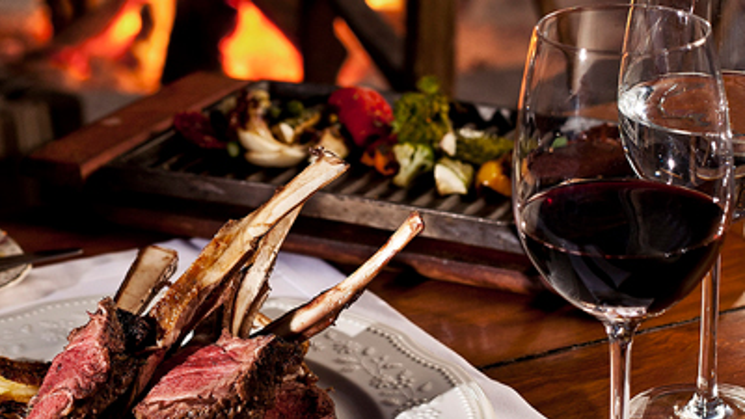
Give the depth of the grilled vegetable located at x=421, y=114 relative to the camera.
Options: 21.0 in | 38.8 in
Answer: 38.8 in
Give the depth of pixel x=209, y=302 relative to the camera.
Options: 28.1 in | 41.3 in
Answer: 28.1 in
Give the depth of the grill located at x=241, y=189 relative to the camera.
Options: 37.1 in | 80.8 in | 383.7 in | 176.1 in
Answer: 37.1 in
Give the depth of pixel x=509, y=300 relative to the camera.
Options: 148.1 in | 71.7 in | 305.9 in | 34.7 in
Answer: 34.7 in
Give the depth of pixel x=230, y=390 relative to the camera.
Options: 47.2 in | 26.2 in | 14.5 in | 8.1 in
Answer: 26.2 in
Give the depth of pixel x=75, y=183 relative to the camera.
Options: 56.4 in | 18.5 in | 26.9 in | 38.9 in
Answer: 38.9 in
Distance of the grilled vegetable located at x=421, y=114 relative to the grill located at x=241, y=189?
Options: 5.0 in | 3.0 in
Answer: 5.0 in
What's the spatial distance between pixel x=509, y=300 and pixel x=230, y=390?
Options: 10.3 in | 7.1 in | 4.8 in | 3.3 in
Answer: 10.3 in
